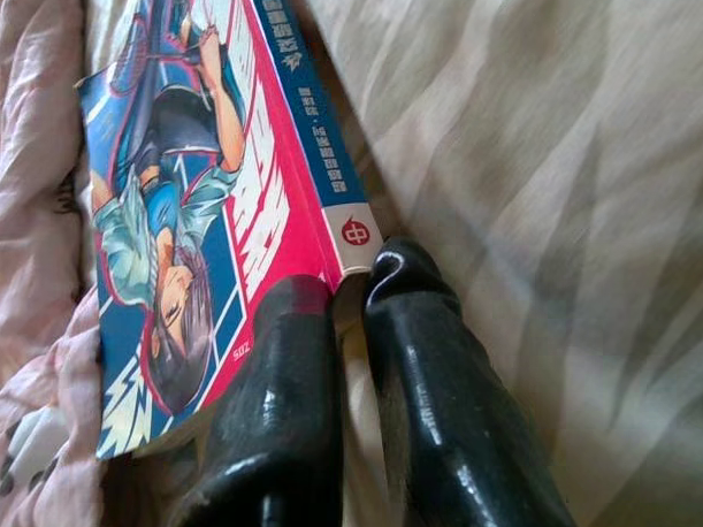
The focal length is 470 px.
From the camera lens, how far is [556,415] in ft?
0.260

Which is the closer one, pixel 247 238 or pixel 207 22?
pixel 247 238

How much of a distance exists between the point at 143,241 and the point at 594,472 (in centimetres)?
18.5

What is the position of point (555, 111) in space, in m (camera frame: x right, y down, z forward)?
(0.035, -0.026, 0.079)

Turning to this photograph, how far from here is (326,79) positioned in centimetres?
12.8

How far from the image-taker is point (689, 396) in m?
0.065

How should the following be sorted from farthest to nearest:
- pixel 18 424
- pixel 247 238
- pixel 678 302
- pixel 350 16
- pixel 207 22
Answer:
pixel 18 424, pixel 207 22, pixel 247 238, pixel 350 16, pixel 678 302

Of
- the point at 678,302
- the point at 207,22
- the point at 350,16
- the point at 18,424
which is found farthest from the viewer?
the point at 18,424

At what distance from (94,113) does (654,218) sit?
27.0cm

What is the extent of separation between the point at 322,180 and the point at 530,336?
5.8 centimetres

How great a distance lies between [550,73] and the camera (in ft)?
0.261

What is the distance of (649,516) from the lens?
7.1cm

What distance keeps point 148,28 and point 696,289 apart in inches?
9.31

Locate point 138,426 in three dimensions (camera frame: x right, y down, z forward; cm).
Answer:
(-8.4, 6.4, 17.9)

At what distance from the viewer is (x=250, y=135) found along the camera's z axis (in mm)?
142

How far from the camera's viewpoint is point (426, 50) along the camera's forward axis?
3.93 inches

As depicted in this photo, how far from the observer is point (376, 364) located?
0.080 m

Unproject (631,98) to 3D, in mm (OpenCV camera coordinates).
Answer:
(41, -24, 68)

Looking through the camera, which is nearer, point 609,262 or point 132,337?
point 609,262

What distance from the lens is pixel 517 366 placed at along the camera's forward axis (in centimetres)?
8.4

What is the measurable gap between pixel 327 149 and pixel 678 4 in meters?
0.073

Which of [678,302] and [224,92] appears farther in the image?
[224,92]

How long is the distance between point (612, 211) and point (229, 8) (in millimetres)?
138
